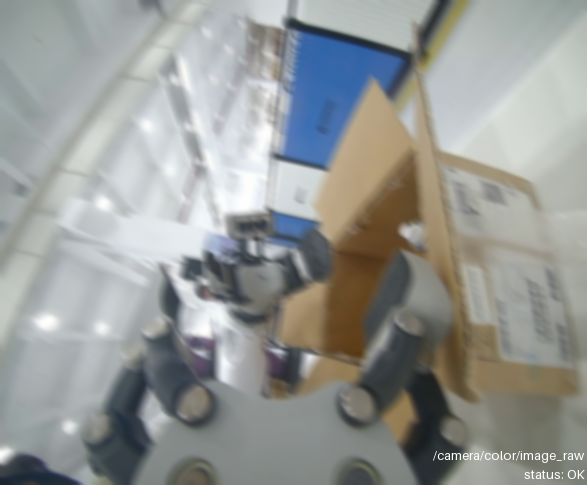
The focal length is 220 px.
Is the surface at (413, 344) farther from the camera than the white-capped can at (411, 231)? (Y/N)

N

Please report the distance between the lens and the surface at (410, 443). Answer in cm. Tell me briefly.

About 6.8 cm from the camera.

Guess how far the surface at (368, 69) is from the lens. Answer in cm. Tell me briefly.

It's about 181.9 cm away.

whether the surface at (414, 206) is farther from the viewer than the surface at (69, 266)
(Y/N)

N

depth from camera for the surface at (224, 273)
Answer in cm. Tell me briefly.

That's 22.6 cm.

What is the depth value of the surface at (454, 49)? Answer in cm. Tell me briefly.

Estimated at 122.8 cm.

